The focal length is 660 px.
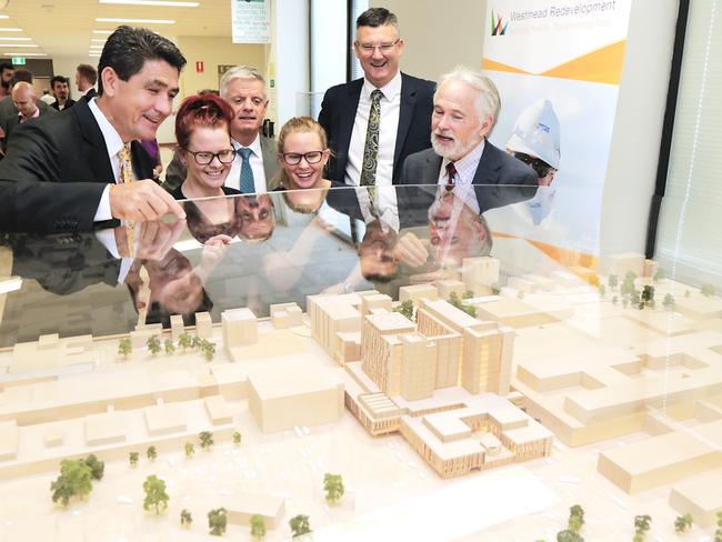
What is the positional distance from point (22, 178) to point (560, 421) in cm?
253

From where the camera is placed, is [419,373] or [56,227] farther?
[56,227]

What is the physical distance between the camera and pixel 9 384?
7.78 ft

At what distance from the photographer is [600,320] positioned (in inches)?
119

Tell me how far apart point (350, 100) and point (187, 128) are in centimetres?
172

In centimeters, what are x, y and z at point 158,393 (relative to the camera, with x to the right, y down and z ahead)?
(-72, 44, 235)

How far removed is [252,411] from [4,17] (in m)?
18.7

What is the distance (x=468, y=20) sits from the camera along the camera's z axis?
21.9ft

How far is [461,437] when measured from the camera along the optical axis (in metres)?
2.12

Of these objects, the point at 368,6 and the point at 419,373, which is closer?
the point at 419,373

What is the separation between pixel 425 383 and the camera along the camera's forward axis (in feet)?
7.88

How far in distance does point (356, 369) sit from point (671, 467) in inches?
45.6

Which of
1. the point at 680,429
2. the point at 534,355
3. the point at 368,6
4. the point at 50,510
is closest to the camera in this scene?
the point at 50,510

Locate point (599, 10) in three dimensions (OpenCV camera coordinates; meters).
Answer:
(1.68, -1.84, 4.65)

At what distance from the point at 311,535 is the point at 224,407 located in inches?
28.4

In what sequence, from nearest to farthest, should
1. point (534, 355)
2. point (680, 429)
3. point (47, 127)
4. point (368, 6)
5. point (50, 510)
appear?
1. point (50, 510)
2. point (680, 429)
3. point (534, 355)
4. point (47, 127)
5. point (368, 6)

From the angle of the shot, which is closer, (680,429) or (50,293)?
(680,429)

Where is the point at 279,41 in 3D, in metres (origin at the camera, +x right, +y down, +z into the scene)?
(-1.61, -4.53, 13.01)

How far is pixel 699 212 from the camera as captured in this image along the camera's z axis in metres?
4.19

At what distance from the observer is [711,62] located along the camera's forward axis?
4.47m

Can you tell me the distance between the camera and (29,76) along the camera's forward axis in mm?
10320

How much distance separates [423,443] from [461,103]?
2.38 meters

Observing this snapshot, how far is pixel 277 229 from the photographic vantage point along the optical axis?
338 cm
